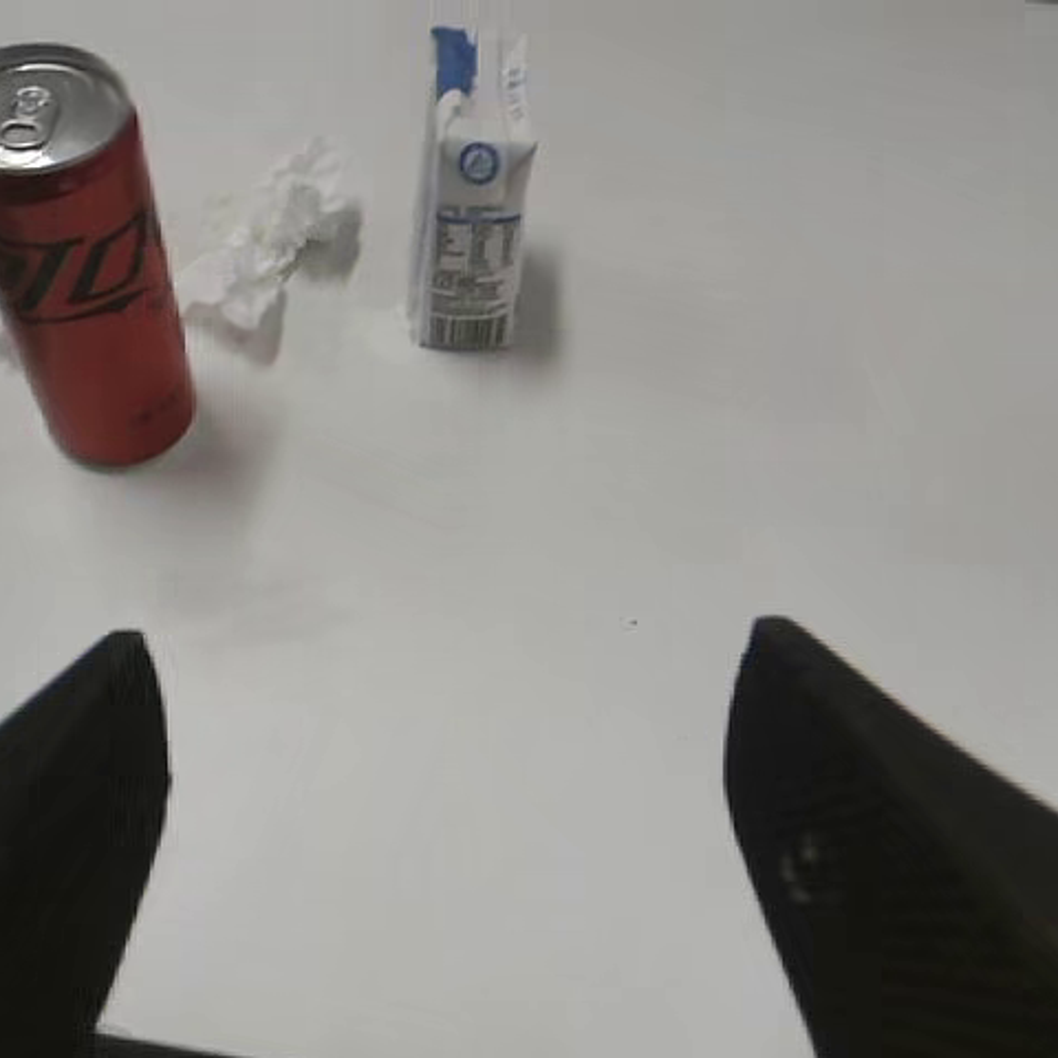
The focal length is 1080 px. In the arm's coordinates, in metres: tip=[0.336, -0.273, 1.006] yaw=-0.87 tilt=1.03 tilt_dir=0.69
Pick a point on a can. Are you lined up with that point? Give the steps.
Can: pixel (36, 133)
Spot straight below the gripper: (426, 1027)
Error right in the picture ~ -0.106 m
Error up in the picture ~ 0.198 m
Picture right, in the arm's axes = (cos(yaw), sin(yaw)) = (cos(-0.87), sin(-0.87)) = (0.645, -0.764)
Picture up, in the arm's axes = (-sin(yaw), cos(yaw)) = (0.764, 0.645)
Move = error right * picture right + error up * picture up = -0.106 * (0.645, -0.764) + 0.198 * (0.764, 0.645) = (0.083, 0.209) m
Goal = tip + move = (0.336, -0.273) + (0.083, 0.209) = (0.419, -0.064) m
Length of the move = sqrt(0.083**2 + 0.209**2) = 0.225 m
Lined up (within 0.02 m)? 0.225 >= 0.02, so no
